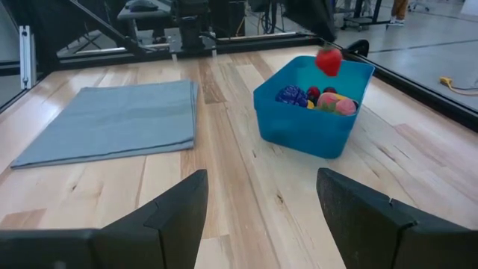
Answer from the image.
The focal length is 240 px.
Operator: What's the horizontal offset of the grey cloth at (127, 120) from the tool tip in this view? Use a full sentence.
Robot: Centering the tool tip on the grey cloth at (127, 120) calls for a sideways translation of 19.2 centimeters left.
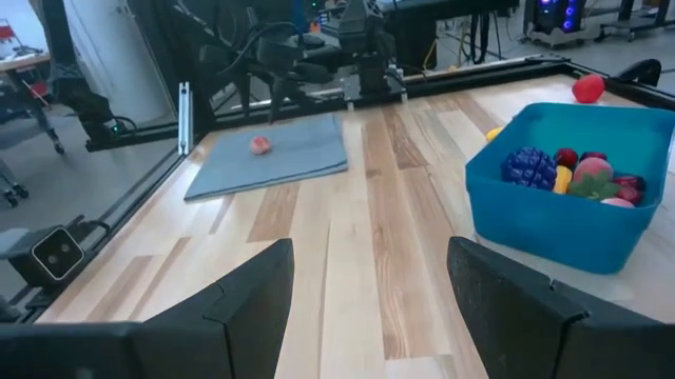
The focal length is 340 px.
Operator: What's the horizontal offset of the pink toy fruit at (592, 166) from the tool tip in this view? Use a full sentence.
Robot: Centering the tool tip on the pink toy fruit at (592, 166) calls for a sideways translation of 23.0 centimeters right.
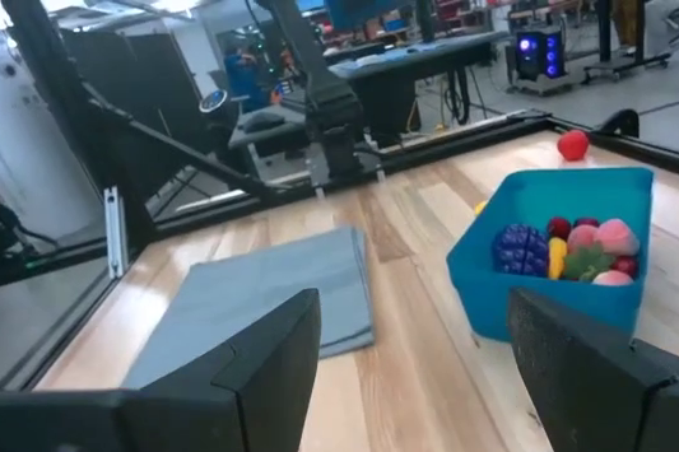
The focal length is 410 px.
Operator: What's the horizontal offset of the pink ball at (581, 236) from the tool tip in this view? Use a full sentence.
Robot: Centering the tool tip on the pink ball at (581, 236) calls for a sideways translation of 16.8 centimeters right.
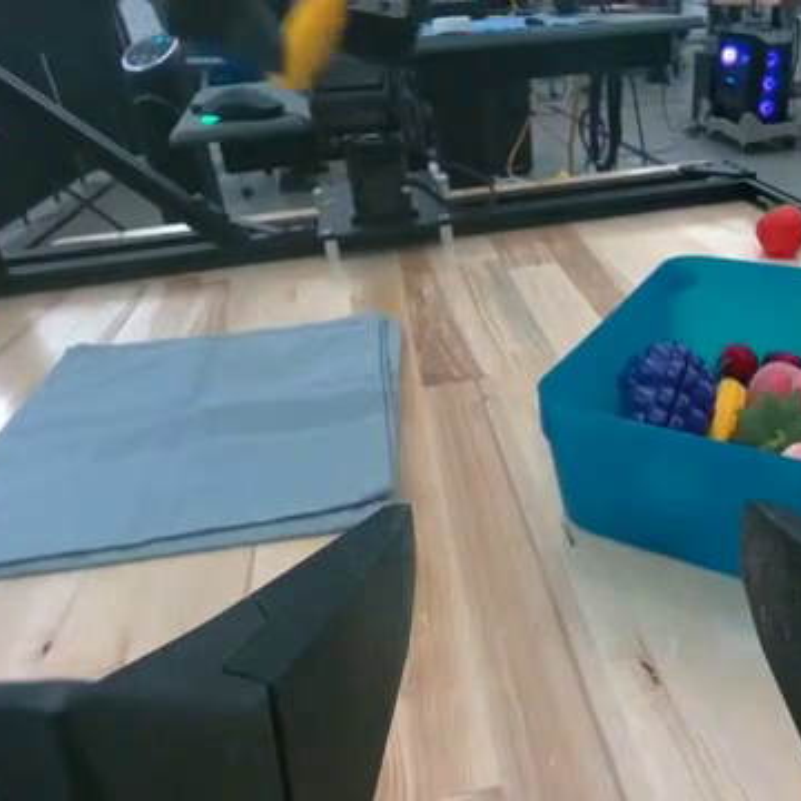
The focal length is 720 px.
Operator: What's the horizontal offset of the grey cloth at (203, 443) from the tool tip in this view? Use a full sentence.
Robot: Centering the tool tip on the grey cloth at (203, 443) calls for a sideways translation of 18.1 centimeters left.
